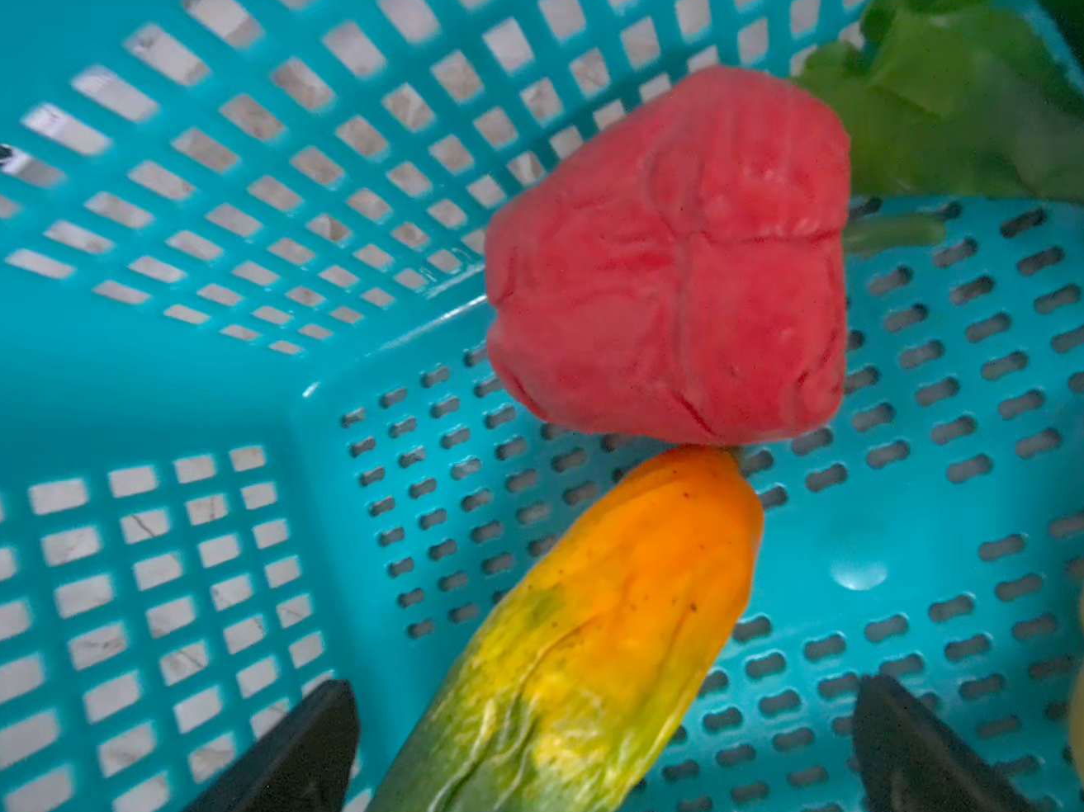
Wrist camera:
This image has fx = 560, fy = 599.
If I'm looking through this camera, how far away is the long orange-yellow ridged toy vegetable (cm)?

10.2 cm

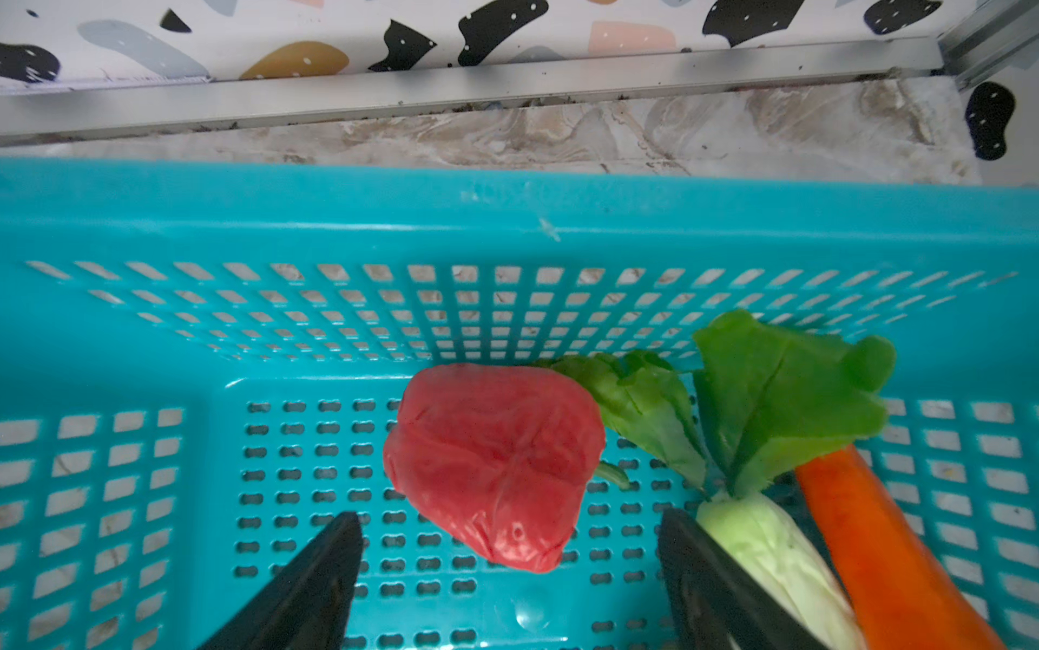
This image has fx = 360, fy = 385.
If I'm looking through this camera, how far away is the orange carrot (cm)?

12.1 cm

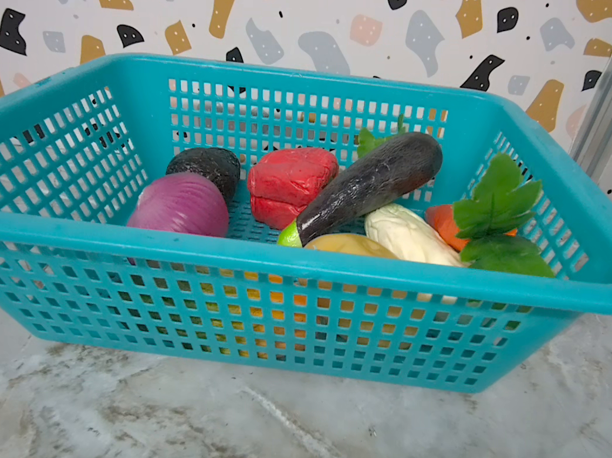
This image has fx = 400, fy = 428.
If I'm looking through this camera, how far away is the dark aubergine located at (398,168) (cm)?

27.8 cm

